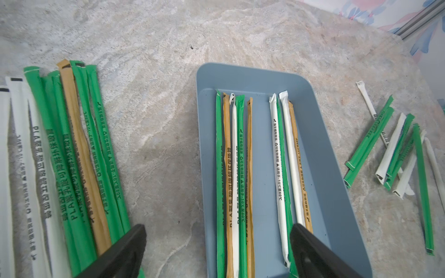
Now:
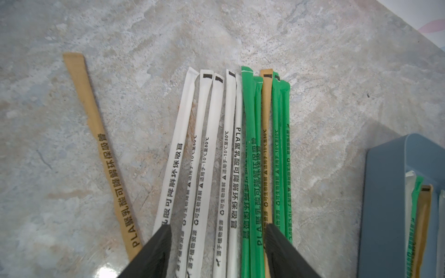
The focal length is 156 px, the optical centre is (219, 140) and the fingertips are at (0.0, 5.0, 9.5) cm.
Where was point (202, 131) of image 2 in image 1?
out of view
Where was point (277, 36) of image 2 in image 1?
[75, 26]
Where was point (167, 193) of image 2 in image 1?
out of view
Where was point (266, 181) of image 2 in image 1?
[80, 161]
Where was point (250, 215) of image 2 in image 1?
[67, 198]
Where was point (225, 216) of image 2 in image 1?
[35, 212]
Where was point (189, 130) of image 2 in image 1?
out of view
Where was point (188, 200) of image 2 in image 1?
out of view
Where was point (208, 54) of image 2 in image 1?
out of view
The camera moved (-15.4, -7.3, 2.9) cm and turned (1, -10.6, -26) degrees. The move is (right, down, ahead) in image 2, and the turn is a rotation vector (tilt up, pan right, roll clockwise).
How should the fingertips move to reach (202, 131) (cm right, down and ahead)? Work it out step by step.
Same point in image 1: out of view, so can't triangulate
Estimated depth ≈ 15.7 cm
Right of the camera = (x - centre x) × depth / focal length = (202 - 219) × 15.7 / 156 = -1.7 cm
Down from the camera = (y - centre y) × depth / focal length = (131 - 140) × 15.7 / 156 = -0.9 cm
Offset = (right, down, depth) - fingertips = (-1.7, -0.9, 15.7) - (0.0, 5.0, 9.5) = (-1.7, -5.9, 6.2) cm
If I closed now, would that point be between the fingertips? no
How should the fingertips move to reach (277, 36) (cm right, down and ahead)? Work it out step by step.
Same point in image 1: (75, 26)
Lens distortion: small
Corrected for the turn = (75, 26) rotated by (-1, 10.6, 26) degrees = (175, 2)
Parallax in x = 175 - 277 = -102 px
Pixels from centre = 175 - 219 = -44 px
Depth = (focal length × move right - pixels from centre × move ahead) / parallax = (156 × (-15.4) - (-44) × 2.9) / (-102) = (-2402.4 - (-127.6)) / (-102) = -2274.8 / (-102) = 22.3 cm
Right of the camera ≈ 8.2 cm
Down from the camera ≈ -13.9 cm
Offset = (right, down, depth) - fingertips = (8.2, -13.9, 22.3) - (0.0, 5.0, 9.5) = (8.2, -18.9, 12.8) cm
If I closed now, would that point be between the fingertips? no
